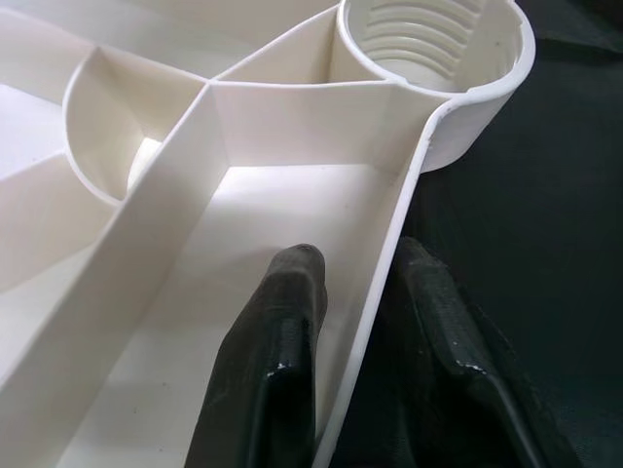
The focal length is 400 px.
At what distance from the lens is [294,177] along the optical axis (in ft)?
0.437

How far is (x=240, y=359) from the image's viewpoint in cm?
6.1

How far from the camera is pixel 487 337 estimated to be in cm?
6.2

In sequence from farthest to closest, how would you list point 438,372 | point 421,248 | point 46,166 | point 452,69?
point 452,69
point 46,166
point 421,248
point 438,372

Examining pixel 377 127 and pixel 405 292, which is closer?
pixel 405 292

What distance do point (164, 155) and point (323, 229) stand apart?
5.0 centimetres

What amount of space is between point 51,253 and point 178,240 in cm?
3.9

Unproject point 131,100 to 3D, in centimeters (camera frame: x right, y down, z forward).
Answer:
(-6.0, -4.3, 12.9)

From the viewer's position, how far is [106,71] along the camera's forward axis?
121 mm

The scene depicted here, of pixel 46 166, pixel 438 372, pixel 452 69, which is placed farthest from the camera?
pixel 452 69

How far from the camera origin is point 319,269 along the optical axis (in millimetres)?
82

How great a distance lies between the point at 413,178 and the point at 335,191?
0.148 feet

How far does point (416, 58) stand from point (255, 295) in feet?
0.372

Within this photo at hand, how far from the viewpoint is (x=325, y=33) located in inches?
4.93

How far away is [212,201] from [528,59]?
0.102 m

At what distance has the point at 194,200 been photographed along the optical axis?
12.1 centimetres

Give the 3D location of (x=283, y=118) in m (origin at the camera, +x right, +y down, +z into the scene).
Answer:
(-0.009, -0.033, 0.116)

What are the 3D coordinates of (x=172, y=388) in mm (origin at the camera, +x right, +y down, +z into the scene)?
(-37, 40, 102)

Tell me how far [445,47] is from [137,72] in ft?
0.341

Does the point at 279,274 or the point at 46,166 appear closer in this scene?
the point at 279,274

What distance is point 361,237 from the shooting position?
0.116 meters

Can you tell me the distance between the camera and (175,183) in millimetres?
110
